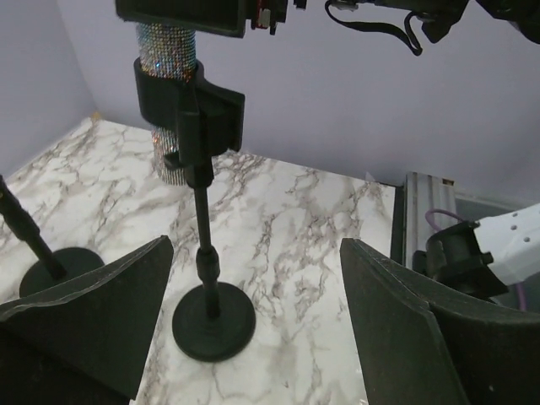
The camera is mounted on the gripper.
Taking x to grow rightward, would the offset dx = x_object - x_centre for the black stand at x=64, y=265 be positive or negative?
Negative
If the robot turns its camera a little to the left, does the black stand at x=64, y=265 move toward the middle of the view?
Yes
